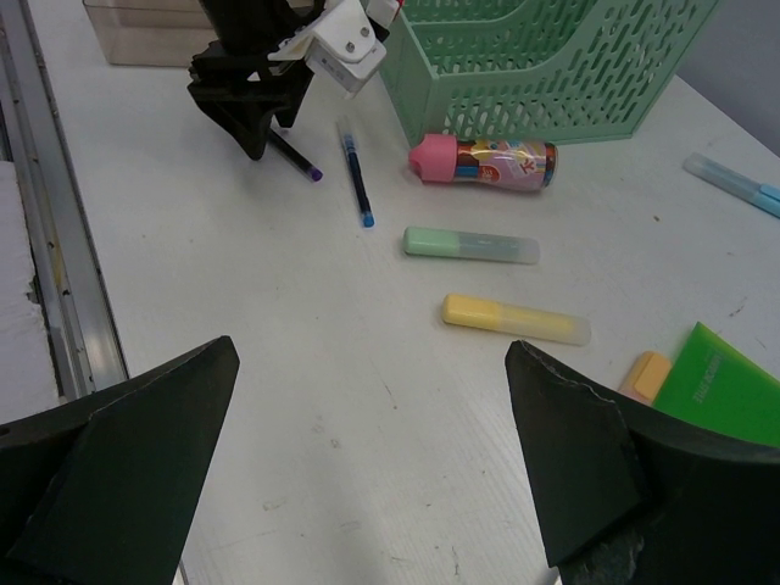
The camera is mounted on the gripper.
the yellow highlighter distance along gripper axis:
13.8 cm.
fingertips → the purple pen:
33.8 cm.
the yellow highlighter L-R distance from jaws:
9.9 cm to the right.
